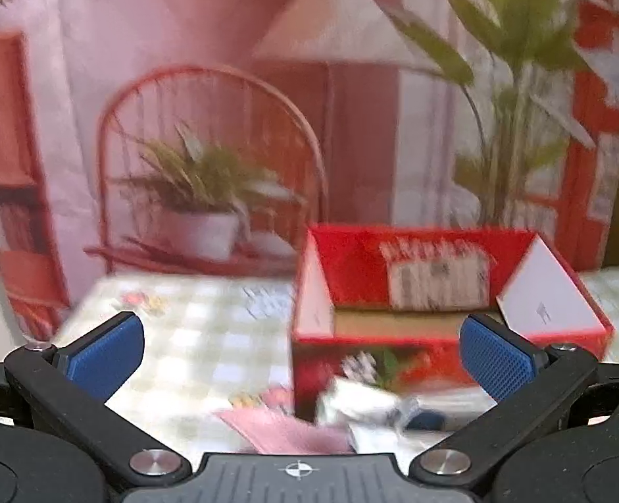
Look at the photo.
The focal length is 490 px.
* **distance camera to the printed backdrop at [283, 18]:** 25 inches.
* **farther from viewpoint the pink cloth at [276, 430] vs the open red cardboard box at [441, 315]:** The open red cardboard box.
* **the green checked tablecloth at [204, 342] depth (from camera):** 23 inches.
